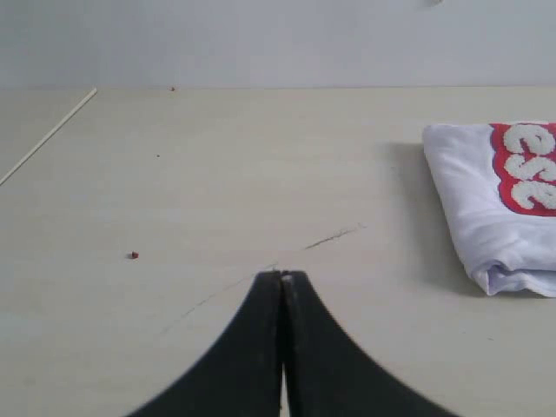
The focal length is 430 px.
**Looking at this photo, what's the depth of point (x=108, y=65) (centimeters)? No need to be exact. Answer in JSON.**
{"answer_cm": 66}

**In terms of depth, which comes first from the camera: point (x=211, y=342) or point (x=61, y=238)? Answer in JSON.**
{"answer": "point (x=211, y=342)"}

**Find out if point (x=546, y=221) is farther than 20 cm from the camera
Answer in JSON.**
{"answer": true}

**Find the distance between point (x=80, y=26) and the camera. Measure in centimeters. No need to be exact. Answer in JSON.**
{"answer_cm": 62}

**how far away is point (x=468, y=170) from the camera in this shot
Measure in centimeters. No need to be exact. Answer in JSON.**
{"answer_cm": 41}

**For this image, determine the depth of point (x=228, y=368). Measure in centimeters. No need to be exact. Answer in JSON.**
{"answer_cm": 7}

**Point (x=80, y=26) and point (x=546, y=221): distance (centimeters)? No need to be exact. Answer in JSON.**
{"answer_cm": 63}

